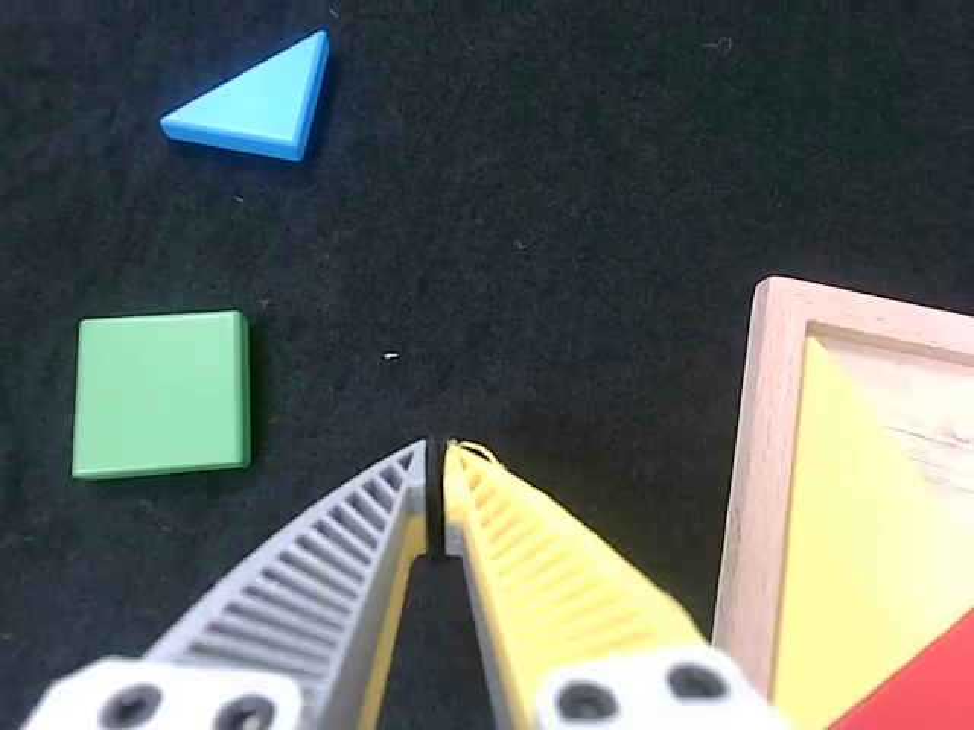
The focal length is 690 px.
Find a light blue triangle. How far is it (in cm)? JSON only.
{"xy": [259, 113], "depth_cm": 17.3}
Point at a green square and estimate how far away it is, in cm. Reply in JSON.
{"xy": [163, 380], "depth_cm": 15.3}
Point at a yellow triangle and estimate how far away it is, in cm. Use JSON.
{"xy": [877, 561], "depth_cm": 15.9}
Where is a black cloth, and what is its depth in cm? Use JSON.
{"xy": [542, 204], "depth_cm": 17.8}
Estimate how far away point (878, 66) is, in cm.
19.3
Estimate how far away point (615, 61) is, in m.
0.19
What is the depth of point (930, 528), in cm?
16.1
